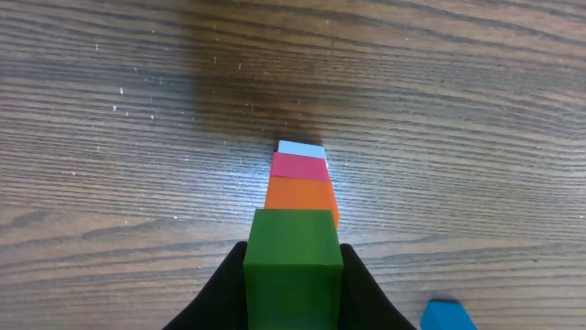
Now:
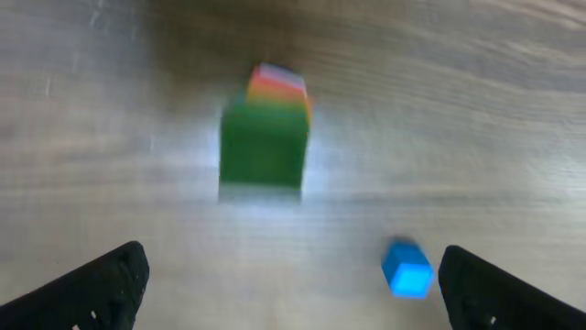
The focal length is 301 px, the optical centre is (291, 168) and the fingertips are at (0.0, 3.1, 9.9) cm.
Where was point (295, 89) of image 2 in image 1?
[317, 164]
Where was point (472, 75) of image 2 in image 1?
[508, 130]
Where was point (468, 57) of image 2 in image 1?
[501, 112]
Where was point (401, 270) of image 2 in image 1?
out of view
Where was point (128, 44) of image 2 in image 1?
[147, 130]
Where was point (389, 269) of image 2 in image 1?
[428, 329]
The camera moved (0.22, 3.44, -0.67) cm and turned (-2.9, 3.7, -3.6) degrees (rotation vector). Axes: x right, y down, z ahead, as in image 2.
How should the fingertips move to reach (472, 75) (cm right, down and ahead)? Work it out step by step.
In image 1: (508, 130)
Lens distortion: small
Corrected for the turn = (508, 130) rotated by (2.9, -3.7, 3.6) degrees = (483, 129)
Parallax in y = 129 - 75 = 54 px
Pixels from centre = 129 - 168 = -39 px
Depth = (focal length * move down - pixels from centre * move ahead) / parallax = (301 * 3.44 - (-39) * (-0.67)) / 54 = (1035.44 - 26.13) / 54 = 1009.31 / 54 = 18.7 cm
Right of the camera ~ 11.4 cm
Down from the camera ~ -5.8 cm
From the fingertips = (right, down, depth) - fingertips = (11.4, -5.8, 18.7) - (0.0, 3.1, 9.9) = (11.4, -8.9, 8.8) cm
Would closing now pinch that exact spot? no
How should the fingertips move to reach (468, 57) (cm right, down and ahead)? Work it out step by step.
In image 1: (501, 112)
Lens distortion: small
Corrected for the turn = (501, 112) rotated by (2.9, -3.7, 3.6) degrees = (479, 111)
Parallax in y = 111 - 57 = 54 px
Pixels from centre = 111 - 168 = -57 px
Depth = (focal length * move down - pixels from centre * move ahead) / parallax = (301 * 3.44 - (-57) * (-0.67)) / 54 = (1035.44 - 38.19) / 54 = 997.25 / 54 = 18.5 cm
Right of the camera = (x - centre x) * depth / focal length = (468 - 291) * 18.5 / 301 = 10.9 cm
Down from the camera = (y - centre y) * depth / focal length = (57 - 168) * 18.5 / 301 = -6.8 cm
From the fingertips = (right, down, depth) - fingertips = (10.9, -6.8, 18.5) - (0.0, 3.1, 9.9) = (10.9, -9.9, 8.6) cm
Would closing now pinch that exact spot? no
